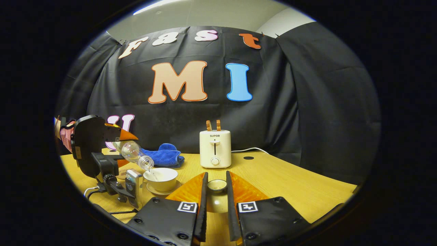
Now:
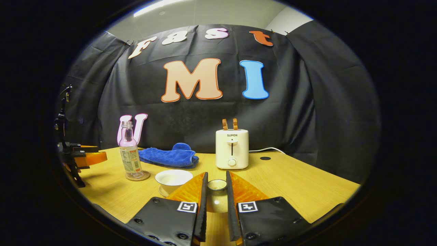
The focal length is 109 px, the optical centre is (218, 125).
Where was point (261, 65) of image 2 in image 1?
[247, 67]
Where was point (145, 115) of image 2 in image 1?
[132, 116]
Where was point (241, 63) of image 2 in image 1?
[227, 65]
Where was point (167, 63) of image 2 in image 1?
[155, 65]
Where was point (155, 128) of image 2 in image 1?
[141, 129]
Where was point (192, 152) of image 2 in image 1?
[177, 152]
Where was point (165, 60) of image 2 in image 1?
[154, 61]
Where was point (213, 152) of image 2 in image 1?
[198, 152]
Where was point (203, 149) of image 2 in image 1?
[189, 150]
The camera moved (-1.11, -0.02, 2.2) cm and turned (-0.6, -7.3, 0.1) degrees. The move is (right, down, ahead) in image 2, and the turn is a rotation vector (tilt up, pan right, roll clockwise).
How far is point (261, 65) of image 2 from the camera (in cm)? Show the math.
Same point in image 1: (247, 67)
Lens distortion: too large to triangulate
Depth by eye ≈ 58.2 cm
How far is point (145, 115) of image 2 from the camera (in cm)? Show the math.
Same point in image 1: (132, 116)
Lens distortion: too large to triangulate
Depth by eye ≈ 65.6 cm
